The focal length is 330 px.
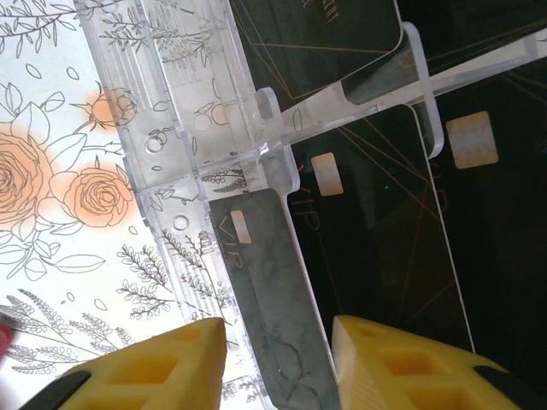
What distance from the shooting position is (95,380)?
0.202ft

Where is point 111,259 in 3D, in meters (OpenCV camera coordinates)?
(-0.074, 0.024, 0.149)

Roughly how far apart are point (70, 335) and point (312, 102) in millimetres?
146

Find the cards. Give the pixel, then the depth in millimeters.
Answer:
(376, 256), 85 millimeters

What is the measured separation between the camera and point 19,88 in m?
0.14

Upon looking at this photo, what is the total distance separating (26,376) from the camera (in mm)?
148

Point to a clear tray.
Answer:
[171,102]

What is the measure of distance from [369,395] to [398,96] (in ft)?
0.21

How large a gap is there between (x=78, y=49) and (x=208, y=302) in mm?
125

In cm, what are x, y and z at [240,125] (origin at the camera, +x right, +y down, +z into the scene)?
(-1.6, -3.6, 15.2)

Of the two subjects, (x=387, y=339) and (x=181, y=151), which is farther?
(x=181, y=151)

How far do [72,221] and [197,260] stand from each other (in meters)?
0.06

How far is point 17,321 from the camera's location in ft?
0.48

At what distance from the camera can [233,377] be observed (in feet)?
0.52

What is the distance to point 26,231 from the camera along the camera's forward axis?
144 millimetres

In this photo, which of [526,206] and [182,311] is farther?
[182,311]

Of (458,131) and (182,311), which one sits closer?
(458,131)

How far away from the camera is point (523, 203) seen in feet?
0.22

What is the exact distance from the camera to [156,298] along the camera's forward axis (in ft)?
0.50
